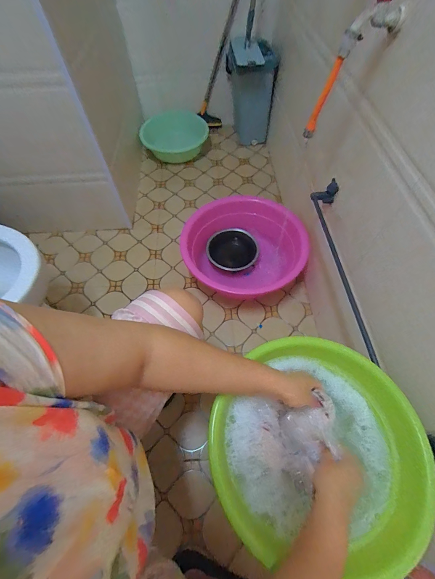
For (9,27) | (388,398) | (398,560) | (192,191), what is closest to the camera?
(398,560)

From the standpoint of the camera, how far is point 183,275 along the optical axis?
1045 mm

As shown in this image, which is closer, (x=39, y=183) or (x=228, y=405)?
(x=228, y=405)

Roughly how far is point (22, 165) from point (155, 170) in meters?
0.586

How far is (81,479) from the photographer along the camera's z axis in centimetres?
25.1

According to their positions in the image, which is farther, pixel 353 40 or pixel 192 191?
pixel 192 191

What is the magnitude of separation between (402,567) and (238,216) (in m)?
0.978

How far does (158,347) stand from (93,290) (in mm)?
754

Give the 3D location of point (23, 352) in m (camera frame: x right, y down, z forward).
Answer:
(-0.160, 0.052, 0.215)

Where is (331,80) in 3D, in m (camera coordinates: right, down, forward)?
(0.228, -0.418, 0.521)

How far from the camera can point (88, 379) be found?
0.993 feet

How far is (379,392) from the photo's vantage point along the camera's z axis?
474 millimetres

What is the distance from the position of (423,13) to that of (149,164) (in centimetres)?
117.3

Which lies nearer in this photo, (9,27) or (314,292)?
(9,27)

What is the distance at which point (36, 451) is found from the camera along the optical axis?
0.218m

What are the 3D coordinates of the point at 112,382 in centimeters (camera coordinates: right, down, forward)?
(-13.2, 11.7, 32.7)

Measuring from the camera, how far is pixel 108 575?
24.8 cm

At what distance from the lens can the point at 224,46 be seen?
3.610ft

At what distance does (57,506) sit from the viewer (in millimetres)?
230

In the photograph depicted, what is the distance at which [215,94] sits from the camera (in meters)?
1.314

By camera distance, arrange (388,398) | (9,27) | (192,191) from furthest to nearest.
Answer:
(192,191), (9,27), (388,398)

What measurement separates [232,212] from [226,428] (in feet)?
2.643

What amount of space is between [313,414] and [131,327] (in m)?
0.366
